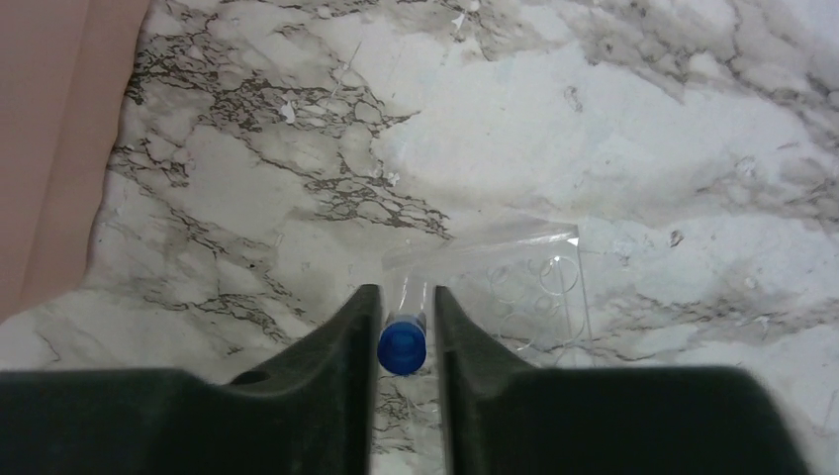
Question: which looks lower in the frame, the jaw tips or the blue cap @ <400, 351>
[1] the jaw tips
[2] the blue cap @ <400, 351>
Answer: [2] the blue cap @ <400, 351>

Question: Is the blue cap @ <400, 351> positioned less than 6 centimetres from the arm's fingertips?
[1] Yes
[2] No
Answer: [1] Yes

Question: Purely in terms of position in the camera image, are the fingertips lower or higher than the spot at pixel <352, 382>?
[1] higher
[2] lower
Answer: [1] higher

